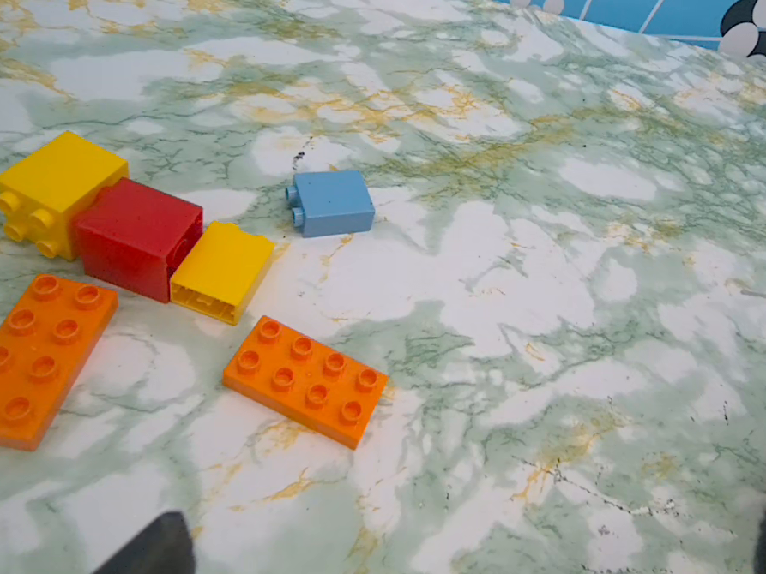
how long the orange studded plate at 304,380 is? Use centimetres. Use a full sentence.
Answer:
Along its longest axis, the orange studded plate at 304,380 measures 6.4 centimetres.
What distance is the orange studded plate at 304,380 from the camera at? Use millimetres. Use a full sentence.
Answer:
The orange studded plate at 304,380 is at a depth of 253 millimetres.
